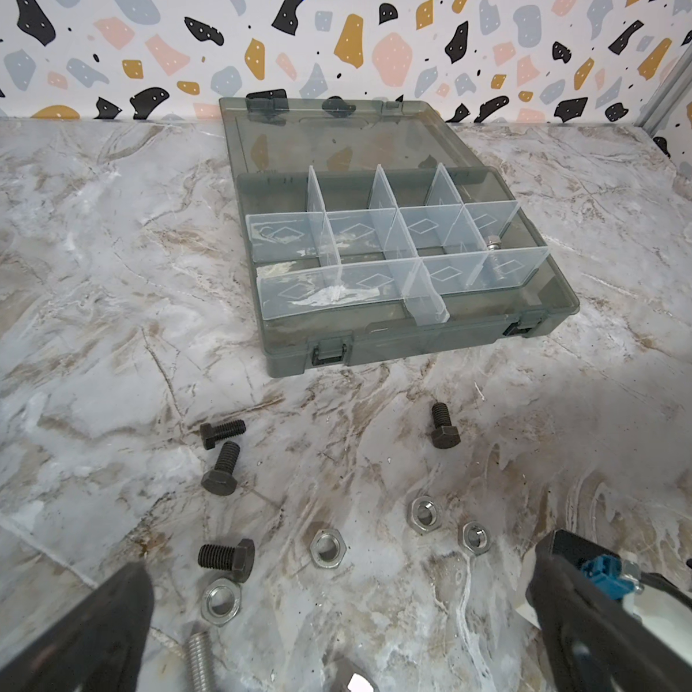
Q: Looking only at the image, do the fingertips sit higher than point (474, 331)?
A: No.
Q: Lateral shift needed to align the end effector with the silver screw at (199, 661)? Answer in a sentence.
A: My estimate is 0.087m to the left.
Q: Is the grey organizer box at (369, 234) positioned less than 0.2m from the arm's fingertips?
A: no
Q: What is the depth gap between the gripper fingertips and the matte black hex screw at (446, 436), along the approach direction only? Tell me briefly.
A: About 0.189m along the axis.
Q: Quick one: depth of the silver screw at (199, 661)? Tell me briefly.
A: Roughly 0.232m from the viewpoint.
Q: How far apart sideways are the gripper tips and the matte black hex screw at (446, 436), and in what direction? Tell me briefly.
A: Something like 0.081m to the right.
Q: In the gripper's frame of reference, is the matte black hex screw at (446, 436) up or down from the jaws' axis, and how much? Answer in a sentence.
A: It's 0.103m down in the gripper's frame.
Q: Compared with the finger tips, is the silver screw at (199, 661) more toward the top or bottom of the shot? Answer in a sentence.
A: The silver screw at (199, 661) is nearer the bottom of the shot than the finger tips.
